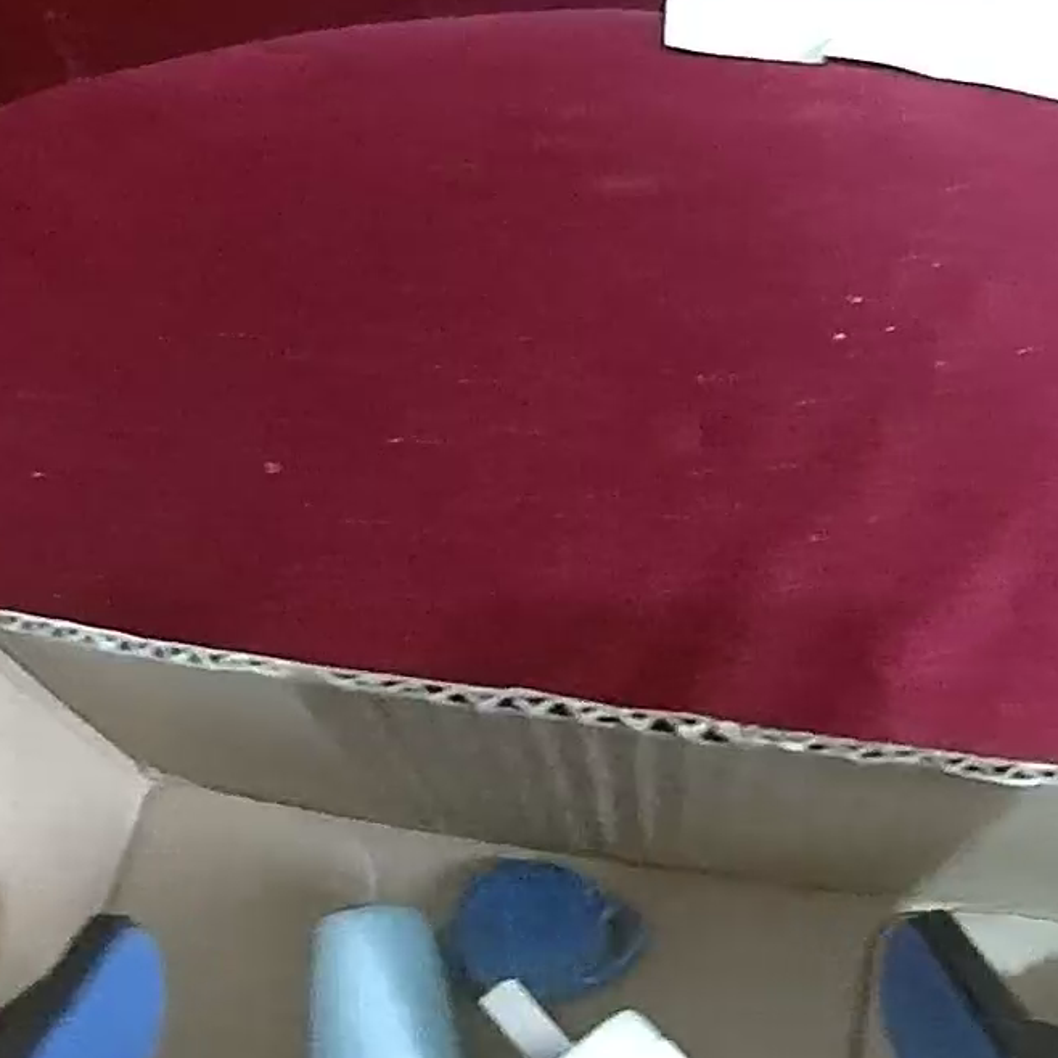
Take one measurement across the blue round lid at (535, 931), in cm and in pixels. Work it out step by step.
True span ≈ 3.5 cm
Edges: (448, 915), (640, 951)
Span in the image = √((640 - 448)² + (951 - 915)²) = 195 px
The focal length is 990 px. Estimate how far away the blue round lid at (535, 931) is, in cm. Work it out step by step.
Depth = focal length × true span / span in the image = 990 × 3.5 / 195 = 17.8 cm
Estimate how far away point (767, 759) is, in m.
0.121
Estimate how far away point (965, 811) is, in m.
0.124
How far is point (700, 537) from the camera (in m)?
0.209
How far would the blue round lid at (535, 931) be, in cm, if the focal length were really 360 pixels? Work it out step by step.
Depth = focal length × true span / span in the image = 360 × 3.5 / 195 = 6.5 cm
